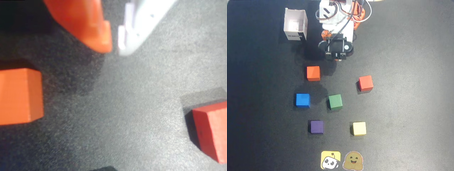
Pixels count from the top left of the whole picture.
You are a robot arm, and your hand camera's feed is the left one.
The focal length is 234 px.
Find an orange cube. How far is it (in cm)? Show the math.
Pixel: (19, 96)
Endpoints: (18, 68), (22, 123)
Span in pixels = √((22 - 18)² + (123 - 68)²) = 55 px
Physical span ≈ 3.0 cm
Distance = focal length · physical span / span in pixels = 234 · 3.0 / 55 = 12.8 cm
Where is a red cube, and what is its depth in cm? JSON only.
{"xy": [213, 128], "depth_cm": 12.6}
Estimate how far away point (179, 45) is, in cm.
15.7
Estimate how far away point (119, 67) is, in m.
0.156
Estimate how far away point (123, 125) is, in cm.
15.4
